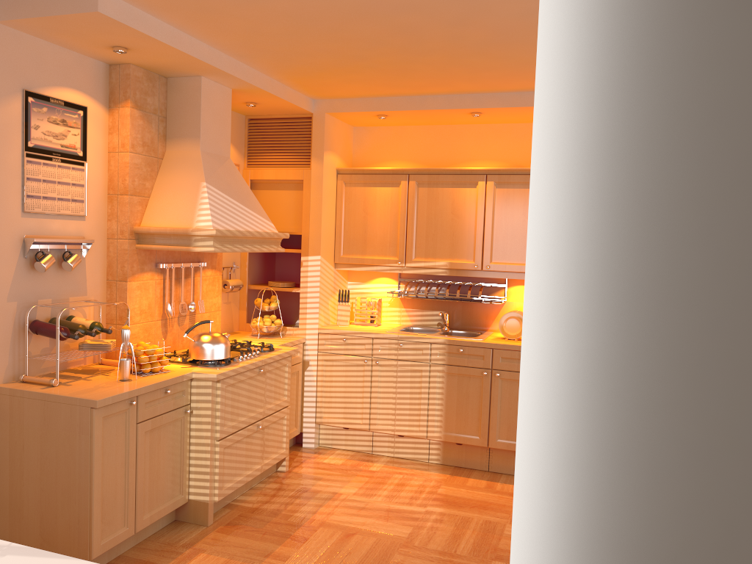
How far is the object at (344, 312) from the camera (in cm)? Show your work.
Edge pixels: (344, 302), (342, 326)
Actual size ≈ 19.3 cm
Size in the image = √((344 - 342)² + (326 - 302)²) = 24 px
Focal length ≈ 650 px
Depth = focal length · actual size / size in the image = 650 · 19.3 / 24 = 522.7 cm
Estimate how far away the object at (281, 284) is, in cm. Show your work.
Edge pixels: (268, 284), (295, 285)
Actual size ≈ 22.6 cm
Size in the image = √((295 - 268)² + (285 - 284)²) = 27 px
Depth = focal length · actual size / size in the image = 650 · 22.6 / 27 = 544.1 cm
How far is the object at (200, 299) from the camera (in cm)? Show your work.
Edge pixels: (201, 264), (201, 313)
Actual size ≈ 33.0 cm
Size in the image = 313 - 264 = 49 px
Depth = focal length · actual size / size in the image = 650 · 33.0 / 49 = 437.8 cm
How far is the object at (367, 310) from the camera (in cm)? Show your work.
Edge pixels: (368, 297), (368, 324)
Actual size ≈ 22.6 cm
Size in the image = 324 - 297 = 27 px
Depth = focal length · actual size / size in the image = 650 · 22.6 / 27 = 544.1 cm
